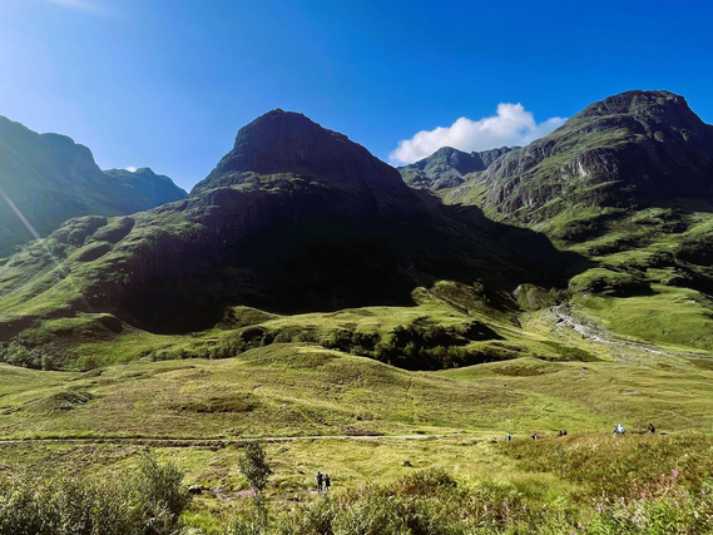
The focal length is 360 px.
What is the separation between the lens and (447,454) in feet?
123

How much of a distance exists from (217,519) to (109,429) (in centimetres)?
4048

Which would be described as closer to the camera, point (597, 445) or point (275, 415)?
point (597, 445)

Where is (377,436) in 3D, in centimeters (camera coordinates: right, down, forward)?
(231, 2330, 4936)

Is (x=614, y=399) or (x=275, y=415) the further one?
(x=614, y=399)

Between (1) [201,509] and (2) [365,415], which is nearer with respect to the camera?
(1) [201,509]

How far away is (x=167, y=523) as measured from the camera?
13640 mm

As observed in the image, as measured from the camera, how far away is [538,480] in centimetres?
1806

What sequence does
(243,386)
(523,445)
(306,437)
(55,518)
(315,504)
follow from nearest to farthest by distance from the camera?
(55,518) < (315,504) < (523,445) < (306,437) < (243,386)

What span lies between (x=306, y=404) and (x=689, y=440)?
5375cm

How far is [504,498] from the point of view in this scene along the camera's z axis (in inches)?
602

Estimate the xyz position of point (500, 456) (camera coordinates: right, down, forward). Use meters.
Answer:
(10.34, 14.38, 28.40)

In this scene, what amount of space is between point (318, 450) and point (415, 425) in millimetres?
22393

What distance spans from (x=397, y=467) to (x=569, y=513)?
79.1ft

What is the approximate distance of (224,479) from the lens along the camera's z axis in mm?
30240

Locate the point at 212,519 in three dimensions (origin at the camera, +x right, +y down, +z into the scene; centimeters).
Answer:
(-778, 1355, 1825)

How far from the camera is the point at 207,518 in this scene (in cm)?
1828

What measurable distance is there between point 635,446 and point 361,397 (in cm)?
5987

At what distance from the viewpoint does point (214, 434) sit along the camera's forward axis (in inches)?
1883

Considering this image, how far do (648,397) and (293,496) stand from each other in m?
80.1

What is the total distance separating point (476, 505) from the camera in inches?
567

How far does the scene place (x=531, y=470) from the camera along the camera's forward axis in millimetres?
21169

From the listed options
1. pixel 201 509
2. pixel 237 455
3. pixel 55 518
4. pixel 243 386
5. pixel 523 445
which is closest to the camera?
pixel 55 518
